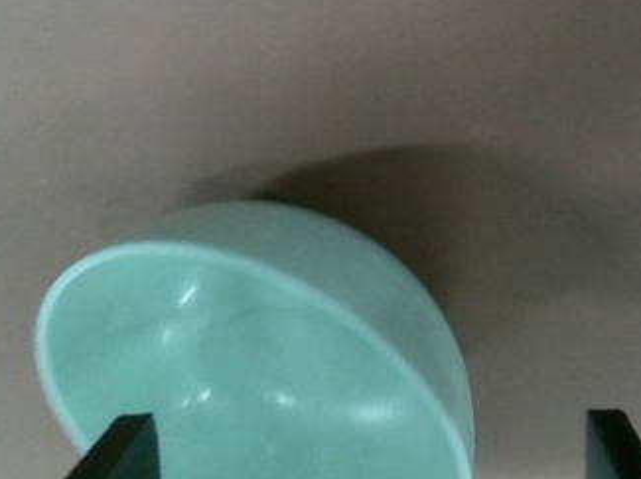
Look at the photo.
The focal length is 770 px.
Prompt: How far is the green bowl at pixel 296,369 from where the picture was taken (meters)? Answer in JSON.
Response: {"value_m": 0.268}

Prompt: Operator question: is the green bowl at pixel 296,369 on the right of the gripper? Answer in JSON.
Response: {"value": false}

